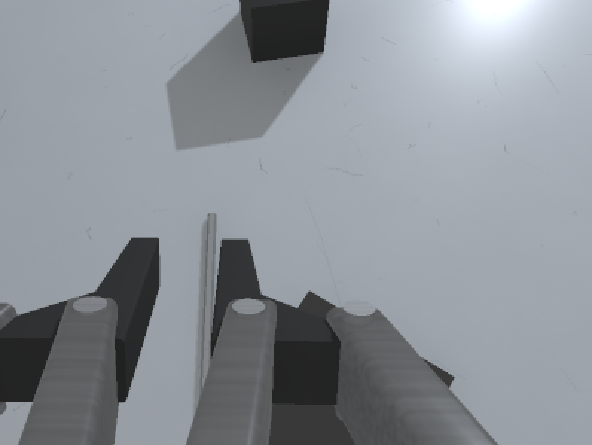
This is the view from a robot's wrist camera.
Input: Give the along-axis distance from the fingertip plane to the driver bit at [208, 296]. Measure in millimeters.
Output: 98 mm
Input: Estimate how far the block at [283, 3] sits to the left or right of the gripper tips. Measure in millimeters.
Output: Right by 24 mm
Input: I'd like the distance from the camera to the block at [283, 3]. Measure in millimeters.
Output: 270 mm
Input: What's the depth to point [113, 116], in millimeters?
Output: 281 mm
